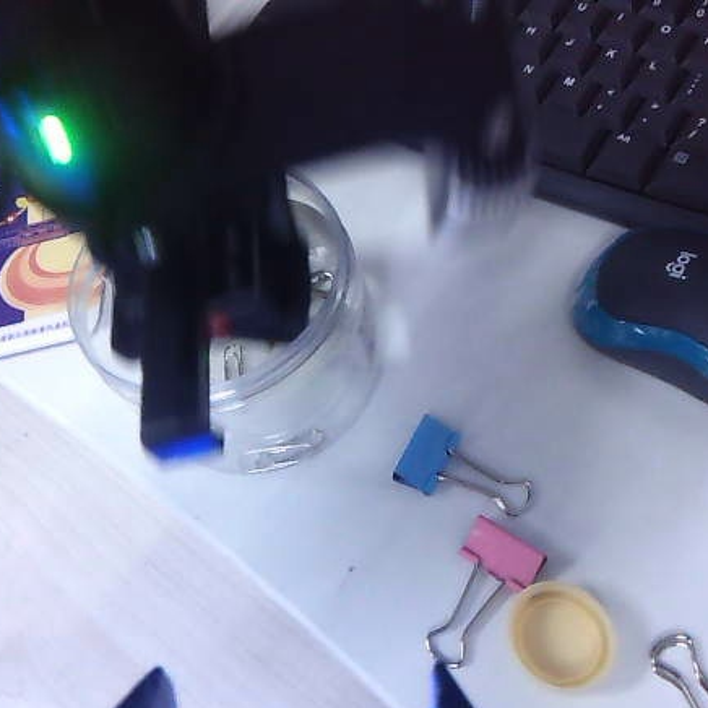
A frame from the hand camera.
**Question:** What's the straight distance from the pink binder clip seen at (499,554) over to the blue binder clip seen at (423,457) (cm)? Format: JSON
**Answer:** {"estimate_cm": 4}

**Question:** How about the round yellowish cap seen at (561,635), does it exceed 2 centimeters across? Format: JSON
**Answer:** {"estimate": true}

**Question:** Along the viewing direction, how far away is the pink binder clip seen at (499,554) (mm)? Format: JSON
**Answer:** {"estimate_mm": 247}

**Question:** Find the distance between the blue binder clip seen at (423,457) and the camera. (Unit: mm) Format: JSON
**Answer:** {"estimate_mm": 267}

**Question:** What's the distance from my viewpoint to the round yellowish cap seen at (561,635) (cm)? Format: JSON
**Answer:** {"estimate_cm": 24}

